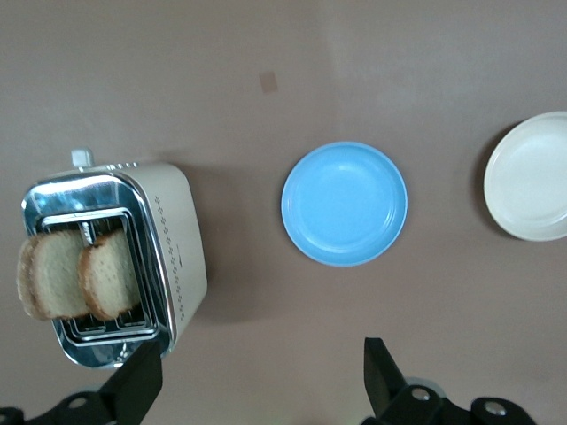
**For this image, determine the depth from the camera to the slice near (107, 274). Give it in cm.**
~39 centimetres

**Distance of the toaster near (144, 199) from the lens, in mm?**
~396 millimetres

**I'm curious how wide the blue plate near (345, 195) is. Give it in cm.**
~20 centimetres

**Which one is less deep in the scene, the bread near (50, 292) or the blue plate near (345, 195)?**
the bread

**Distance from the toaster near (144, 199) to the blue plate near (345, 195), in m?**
~0.31 metres

